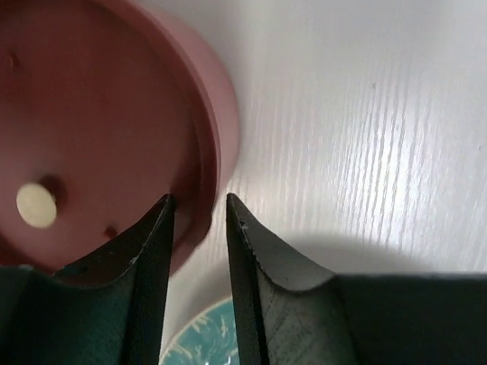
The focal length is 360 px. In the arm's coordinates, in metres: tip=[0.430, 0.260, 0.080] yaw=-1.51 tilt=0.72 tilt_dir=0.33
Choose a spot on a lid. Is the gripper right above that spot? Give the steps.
Lid: pixel (73, 135)
Where the gripper would land: (198, 199)
Offset right in the image ≈ -0.055 m
Offset up in the image ≈ 0.025 m
Image right, in the arm's axes = (cos(yaw), sin(yaw)) = (cos(-1.51), sin(-1.51)) = (0.061, -0.998)
Image up, in the arm's axes = (-sin(yaw), cos(yaw)) = (0.998, 0.061)
Move = offset right × image right + offset up × image up = -0.055 × (0.061, -0.998) + 0.025 × (0.998, 0.061) = (0.022, 0.056) m
Goal = tip + move = (0.430, 0.260) + (0.022, 0.056) = (0.452, 0.316) m
Length of the move = √(0.022² + 0.056²) = 0.060 m
Lined up (within 0.02 m)? 0.060 ≥ 0.02, so no
